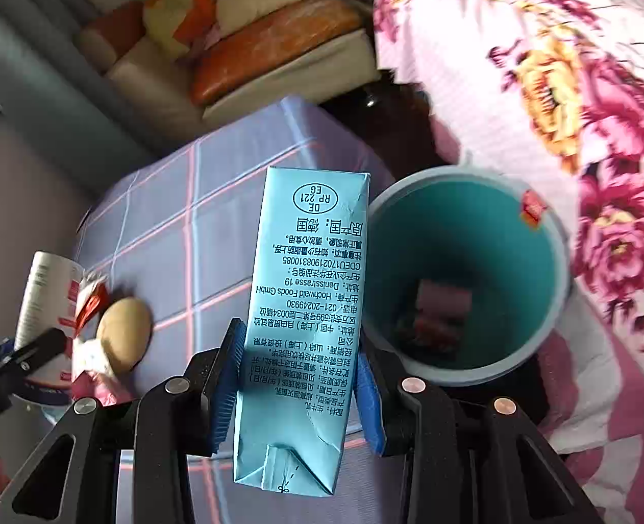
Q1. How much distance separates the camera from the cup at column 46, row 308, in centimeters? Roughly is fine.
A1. 15cm

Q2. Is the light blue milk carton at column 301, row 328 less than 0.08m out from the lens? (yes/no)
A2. no

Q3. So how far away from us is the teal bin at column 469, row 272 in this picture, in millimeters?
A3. 465mm

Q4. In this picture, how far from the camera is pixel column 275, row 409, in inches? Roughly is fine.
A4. 4in

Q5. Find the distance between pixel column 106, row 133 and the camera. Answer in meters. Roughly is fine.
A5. 0.73m

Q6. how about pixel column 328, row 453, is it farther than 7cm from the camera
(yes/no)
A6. yes

